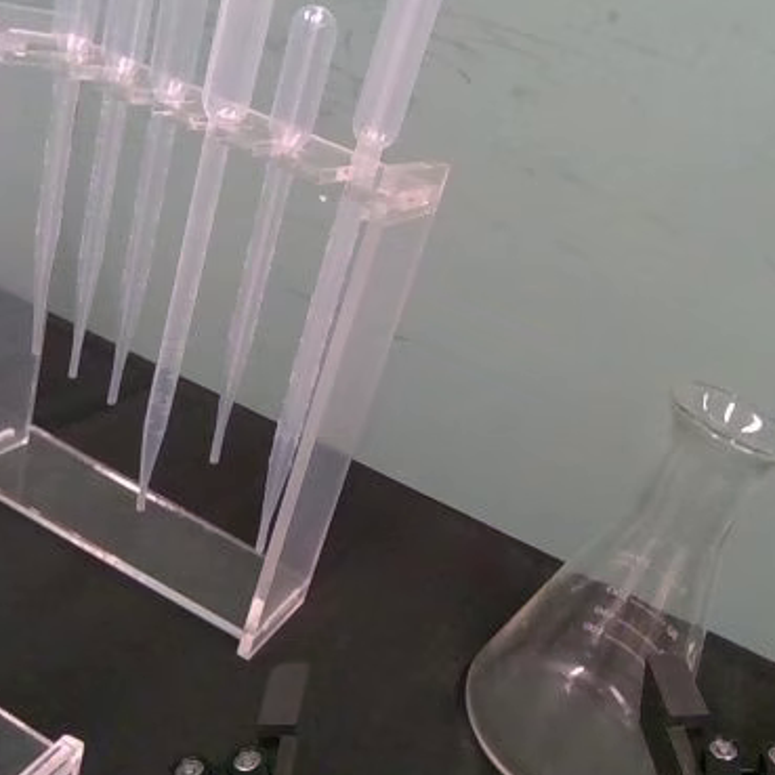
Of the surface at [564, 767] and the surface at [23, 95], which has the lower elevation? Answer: the surface at [564, 767]
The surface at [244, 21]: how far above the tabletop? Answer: 21.1 centimetres
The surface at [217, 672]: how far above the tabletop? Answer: 0.0 centimetres
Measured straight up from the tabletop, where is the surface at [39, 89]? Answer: 16.5 centimetres
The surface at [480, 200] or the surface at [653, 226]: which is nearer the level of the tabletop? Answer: the surface at [480, 200]
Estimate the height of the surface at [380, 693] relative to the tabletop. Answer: 0.0 centimetres
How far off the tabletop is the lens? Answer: 23.5 centimetres
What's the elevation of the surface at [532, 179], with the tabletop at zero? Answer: 13.6 centimetres
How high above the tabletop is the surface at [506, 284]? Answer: 5.3 centimetres
